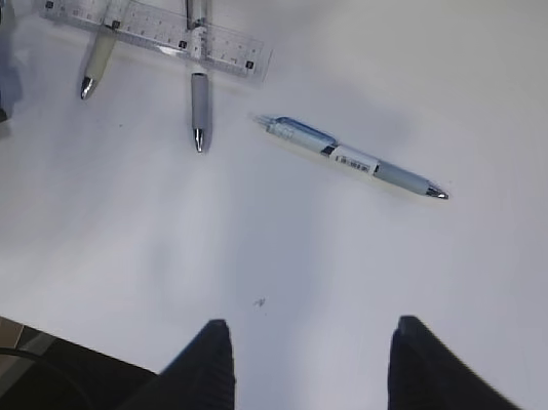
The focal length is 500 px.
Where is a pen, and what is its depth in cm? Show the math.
Location: (283, 127)
Edge pixels: (258, 116), (447, 198)
Apparent size = √((447 - 258)² + (198 - 116)²) = 206 px
Real size ≈ 14.9 cm
Distance from the camera = focal length × real size / apparent size = 500 × 14.9 / 206 = 36.2 cm
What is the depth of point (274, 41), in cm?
37.0
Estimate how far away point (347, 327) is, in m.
0.361
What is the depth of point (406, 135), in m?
0.366
